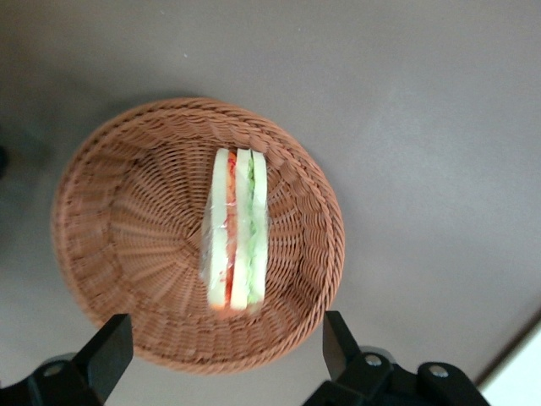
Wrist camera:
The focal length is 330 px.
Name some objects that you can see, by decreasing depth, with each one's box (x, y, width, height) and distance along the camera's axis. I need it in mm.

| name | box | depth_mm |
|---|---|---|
| brown wicker basket | [52, 98, 293, 276] | 358 |
| wrapped sandwich | [201, 149, 67, 167] | 262 |

